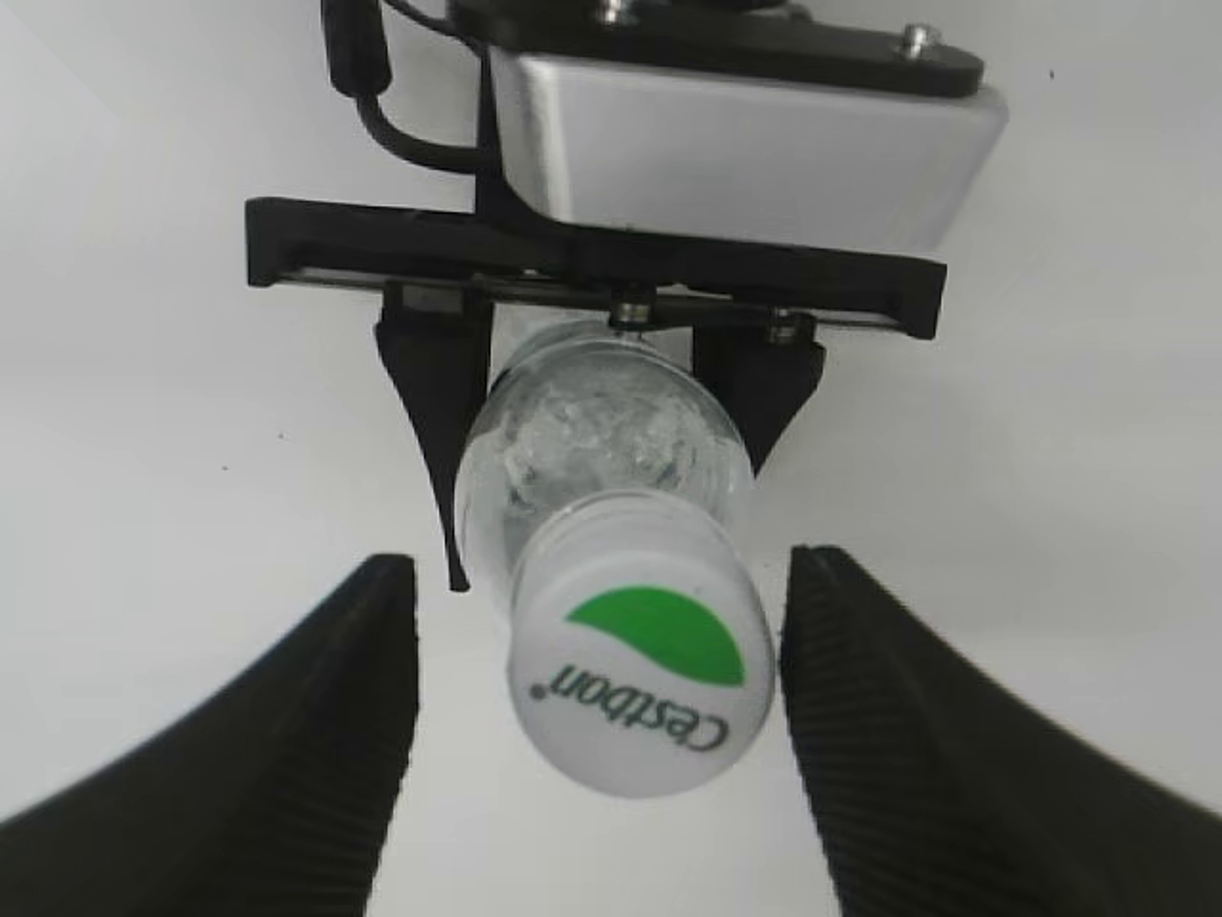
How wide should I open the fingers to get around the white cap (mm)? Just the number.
28
